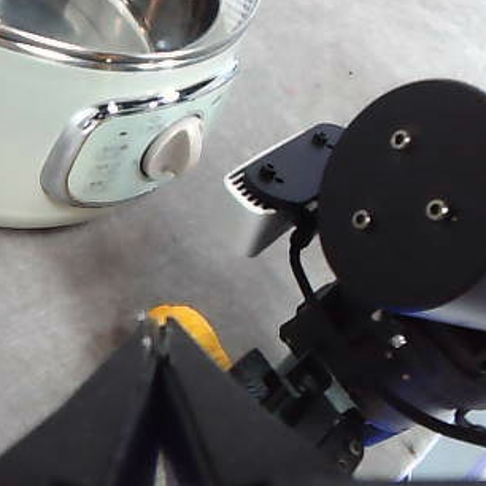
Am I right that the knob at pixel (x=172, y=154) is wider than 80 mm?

nope

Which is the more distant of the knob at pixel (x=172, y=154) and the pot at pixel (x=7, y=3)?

the pot

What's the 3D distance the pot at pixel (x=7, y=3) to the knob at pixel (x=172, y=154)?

16.6 cm

